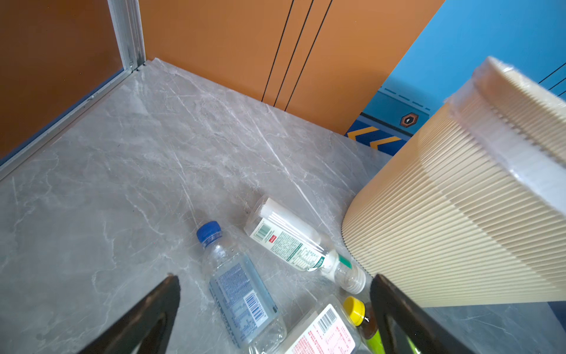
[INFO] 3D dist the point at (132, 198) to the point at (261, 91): 39.9cm
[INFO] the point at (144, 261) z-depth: 26.3cm
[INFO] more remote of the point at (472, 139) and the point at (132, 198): the point at (132, 198)
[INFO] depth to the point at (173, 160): 36.2cm
